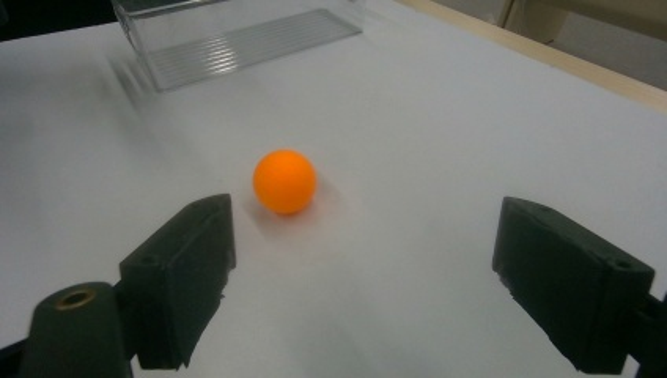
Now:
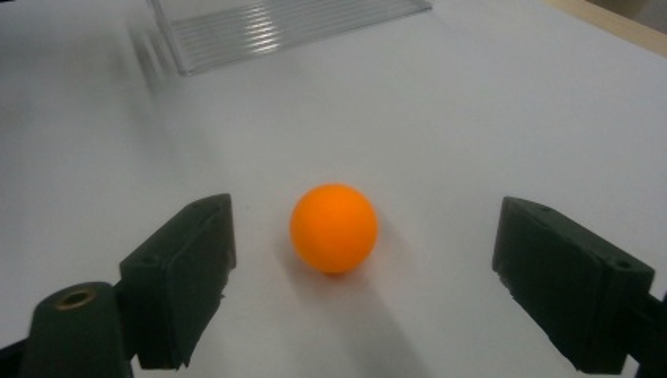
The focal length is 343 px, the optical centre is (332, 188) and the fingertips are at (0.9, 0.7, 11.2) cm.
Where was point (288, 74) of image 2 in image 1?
[247, 87]
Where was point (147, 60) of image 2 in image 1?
[127, 83]
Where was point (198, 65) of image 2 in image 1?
[172, 84]
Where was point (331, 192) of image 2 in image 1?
[282, 156]
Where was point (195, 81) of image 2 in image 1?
[171, 96]
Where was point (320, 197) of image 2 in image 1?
[274, 158]
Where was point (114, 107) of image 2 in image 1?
[103, 121]
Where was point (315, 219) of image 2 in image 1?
[270, 174]
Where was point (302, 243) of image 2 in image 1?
[261, 191]
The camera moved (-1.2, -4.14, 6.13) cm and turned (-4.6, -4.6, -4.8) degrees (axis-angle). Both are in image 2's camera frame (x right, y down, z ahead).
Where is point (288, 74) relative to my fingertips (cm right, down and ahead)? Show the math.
Match in image 1: (247, 87)
Lens distortion: small
Without the rotation = (247, 87) rotated by (4.6, 4.6, 4.8) degrees = (284, 52)
Disparity in y = 52 - 74 = -22 px
Pixels from centre = 52 - 188 = -136 px
Depth = (focal length * move down - pixels from centre * move ahead) / disparity = (343 * (-4.14) - (-136) * 6.13) / (-22) = (-1420.02 - (-833.68)) / (-22) = -586.34 / (-22) = 26.7 cm
Right of the camera = (x - centre x) * depth / focal length = (288 - 332) * 26.7 / 343 = -3.4 cm
Down from the camera = (y - centre y) * depth / focal length = (74 - 188) * 26.7 / 343 = -8.9 cm
Offset = (right, down, depth) - fingertips = (-3.4, -8.9, 26.7) - (0.9, 0.7, 11.2) = (-4.3, -9.6, 15.5) cm
If I closed now, would that point be between the fingertips? no
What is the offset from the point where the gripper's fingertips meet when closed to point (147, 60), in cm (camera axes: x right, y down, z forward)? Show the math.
Match in image 1: (127, 83)
Lens distortion: small
Without the rotation = (127, 83) rotated by (4.6, 4.6, 4.8) degrees = (168, 42)
Disparity in x = 168 - 147 = 21 px
Pixels from centre = 168 - 332 = -164 px
Depth = (focal length * move right - pixels from centre * move ahead) / disparity = (343 * (-1.2) - (-164) * 6.13) / 21 = (-411.6 - (-1005.32)) / 21 = 593.72 / 21 = 28.3 cm
Right of the camera: about -15.5 cm
Down from the camera: about -10.6 cm
Offset = (right, down, depth) - fingertips = (-15.5, -10.6, 28.3) - (0.9, 0.7, 11.2) = (-16.4, -11.3, 17.1) cm
If I closed now, would that point be between the fingertips? no
